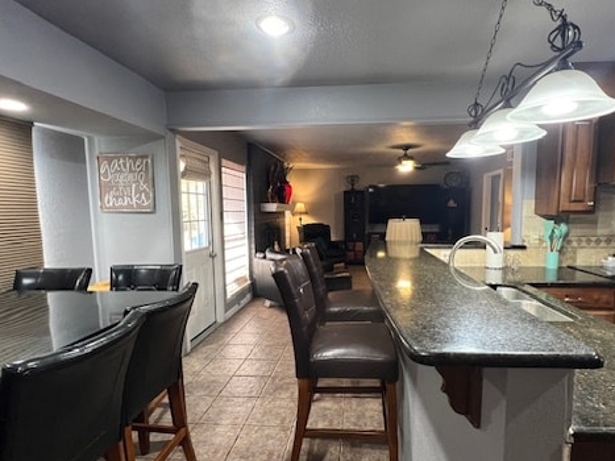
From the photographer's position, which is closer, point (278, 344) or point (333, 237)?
point (278, 344)

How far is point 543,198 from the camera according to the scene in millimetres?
2677

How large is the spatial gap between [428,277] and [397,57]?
169 cm

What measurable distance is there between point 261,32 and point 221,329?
3.18 m

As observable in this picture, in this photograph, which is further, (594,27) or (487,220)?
(487,220)

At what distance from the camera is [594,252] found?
2711 mm

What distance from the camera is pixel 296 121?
3.13 meters

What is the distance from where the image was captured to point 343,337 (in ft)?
5.45

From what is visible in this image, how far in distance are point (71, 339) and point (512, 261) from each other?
300 cm

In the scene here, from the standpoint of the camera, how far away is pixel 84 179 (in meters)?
3.52

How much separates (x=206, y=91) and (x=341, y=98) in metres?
1.20

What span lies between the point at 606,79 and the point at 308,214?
673cm

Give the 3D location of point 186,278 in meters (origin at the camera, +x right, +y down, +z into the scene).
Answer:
(-1.17, 0.48, 3.58)

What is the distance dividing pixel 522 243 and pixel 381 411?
184 centimetres

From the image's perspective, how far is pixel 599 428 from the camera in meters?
0.66

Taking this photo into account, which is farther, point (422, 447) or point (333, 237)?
point (333, 237)

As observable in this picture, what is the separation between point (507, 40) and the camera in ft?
7.00

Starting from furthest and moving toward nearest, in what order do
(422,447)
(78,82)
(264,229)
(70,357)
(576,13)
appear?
1. (264,229)
2. (78,82)
3. (576,13)
4. (422,447)
5. (70,357)

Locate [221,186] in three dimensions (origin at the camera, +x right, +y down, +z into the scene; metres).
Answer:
(-1.02, -0.53, 4.46)

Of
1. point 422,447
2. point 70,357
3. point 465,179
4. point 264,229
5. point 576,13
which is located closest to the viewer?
point 70,357

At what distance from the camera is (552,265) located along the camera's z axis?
2657 mm

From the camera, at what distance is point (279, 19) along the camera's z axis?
197cm

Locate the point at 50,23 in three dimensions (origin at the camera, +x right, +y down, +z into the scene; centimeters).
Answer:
(-140, -114, 214)
